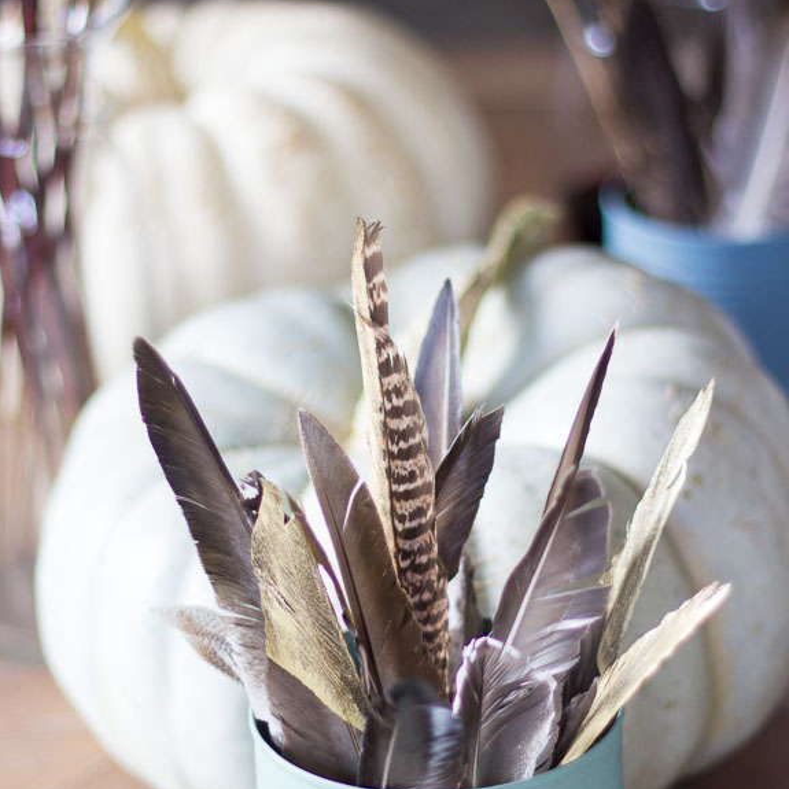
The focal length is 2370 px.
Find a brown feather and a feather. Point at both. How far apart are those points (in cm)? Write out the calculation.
Brown feather: pixel (364, 568), depth: about 64.8 cm
Feather: pixel (398, 456), depth: about 62.8 cm
Difference in the image plane: about 3.2 cm
Depth difference = 64.8 - 62.8 = 2.0 cm
Straight-line distance = sqrt(difference in the image plane^2 + depth difference^2) = sqrt(3.2^2 + 2.0^2) = 3.8 cm
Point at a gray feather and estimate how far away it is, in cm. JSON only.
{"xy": [206, 509], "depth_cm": 65.8}
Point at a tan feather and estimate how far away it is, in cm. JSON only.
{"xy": [302, 611], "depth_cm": 64.5}
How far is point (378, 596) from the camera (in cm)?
65.0
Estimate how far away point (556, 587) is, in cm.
66.0
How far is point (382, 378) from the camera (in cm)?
62.2
